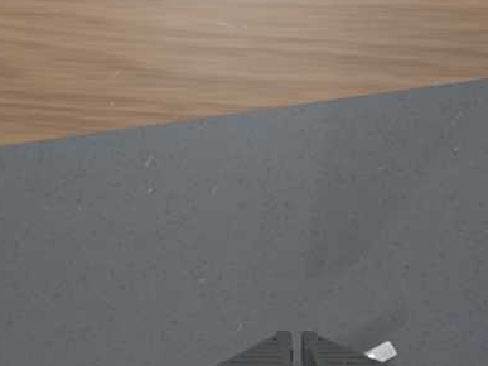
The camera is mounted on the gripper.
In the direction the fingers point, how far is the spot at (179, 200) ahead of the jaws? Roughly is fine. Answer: 0.02 m
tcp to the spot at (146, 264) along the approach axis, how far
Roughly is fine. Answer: 0.02 m
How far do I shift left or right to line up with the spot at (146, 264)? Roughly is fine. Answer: Left: 0.07 m
